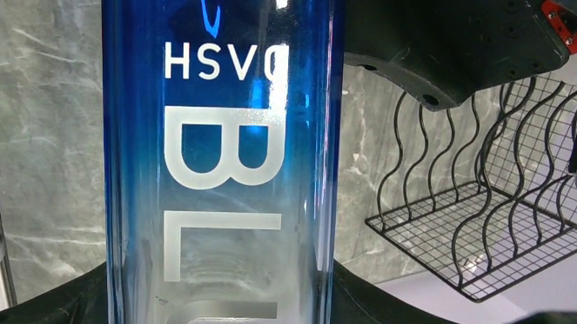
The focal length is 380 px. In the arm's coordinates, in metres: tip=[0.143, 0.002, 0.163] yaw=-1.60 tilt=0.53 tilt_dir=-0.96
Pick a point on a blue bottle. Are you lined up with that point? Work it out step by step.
Blue bottle: at (223, 67)
Spot straight below the gripper: (138, 124)
Gap right in the image ~ -0.004 m
Gap up in the image ~ 0.075 m
Image right, in the arm's axes = (cos(yaw), sin(yaw)) = (cos(-1.60), sin(-1.60)) = (-0.029, -1.000)
Image up, in the arm's axes = (-sin(yaw), cos(yaw)) = (1.000, -0.029)
Move = gap right * image right + gap up * image up = -0.004 * (-0.029, -1.000) + 0.075 * (1.000, -0.029) = (0.075, 0.002) m
Goal = tip + move = (0.143, 0.002) + (0.075, 0.002) = (0.218, 0.004) m
Length of the move = sqrt(0.075**2 + 0.002**2) = 0.075 m
Lined up (within 0.02 m)? 0.075 >= 0.02, so no
